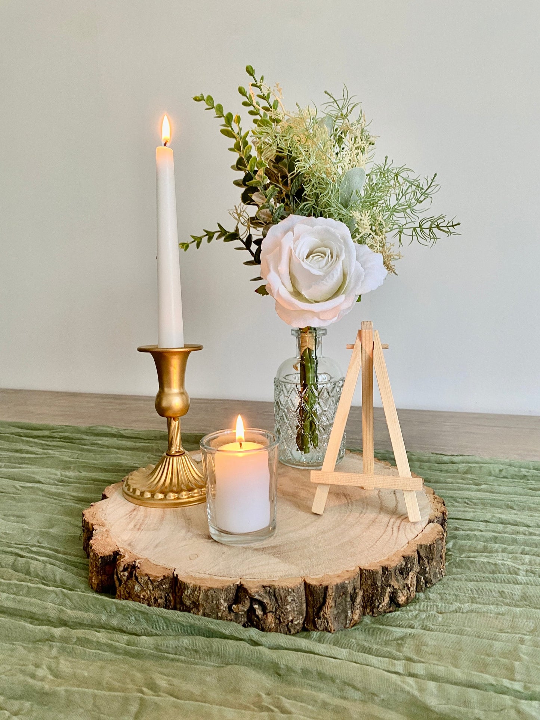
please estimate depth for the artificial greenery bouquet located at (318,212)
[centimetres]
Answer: About 61.6 cm
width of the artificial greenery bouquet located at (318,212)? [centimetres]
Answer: About 21.2 cm
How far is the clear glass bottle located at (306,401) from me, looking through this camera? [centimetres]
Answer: About 67.4 cm
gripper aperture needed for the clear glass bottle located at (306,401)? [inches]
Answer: About 2.2 in
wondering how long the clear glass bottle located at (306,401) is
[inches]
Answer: About 4.9 in
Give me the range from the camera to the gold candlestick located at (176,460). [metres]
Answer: About 0.620 m
